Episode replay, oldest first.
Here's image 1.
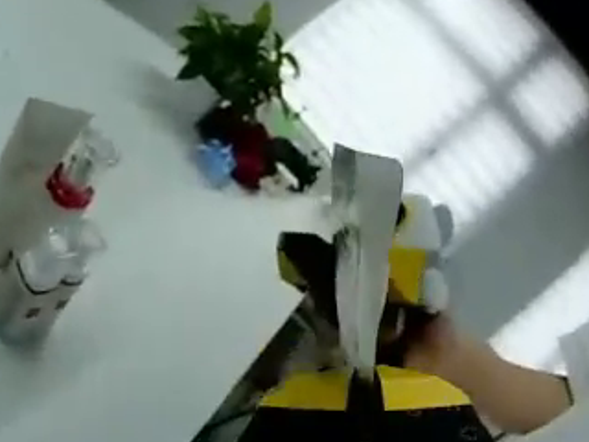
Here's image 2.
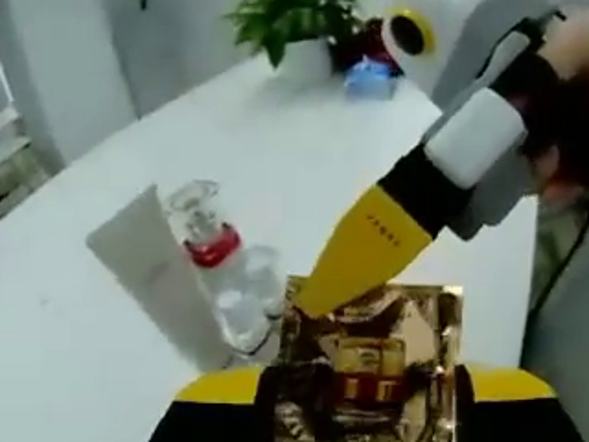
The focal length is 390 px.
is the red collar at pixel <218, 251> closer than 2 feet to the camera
Yes
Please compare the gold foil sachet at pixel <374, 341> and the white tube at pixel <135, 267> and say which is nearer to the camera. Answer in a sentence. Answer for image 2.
Between the gold foil sachet at pixel <374, 341> and the white tube at pixel <135, 267>, the one that comes first in depth is the gold foil sachet.
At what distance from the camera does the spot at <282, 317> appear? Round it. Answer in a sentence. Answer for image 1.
The camera sees the spot at <282, 317> at a depth of 2 feet.
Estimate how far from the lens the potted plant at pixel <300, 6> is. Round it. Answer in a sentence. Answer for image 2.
The camera sees the potted plant at pixel <300, 6> at a depth of 3 feet.
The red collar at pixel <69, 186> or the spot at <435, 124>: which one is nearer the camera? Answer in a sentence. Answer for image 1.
When the red collar at pixel <69, 186> and the spot at <435, 124> are compared by distance to the camera, the closer is the red collar at pixel <69, 186>.
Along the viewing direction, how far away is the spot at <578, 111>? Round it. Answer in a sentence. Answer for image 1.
Measured from the camera, the spot at <578, 111> is 7 feet away.
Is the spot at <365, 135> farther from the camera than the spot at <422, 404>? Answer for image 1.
Yes
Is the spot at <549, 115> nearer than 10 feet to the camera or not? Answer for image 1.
Yes
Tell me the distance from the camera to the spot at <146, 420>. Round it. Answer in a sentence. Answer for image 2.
Measured from the camera, the spot at <146, 420> is 1 foot away.
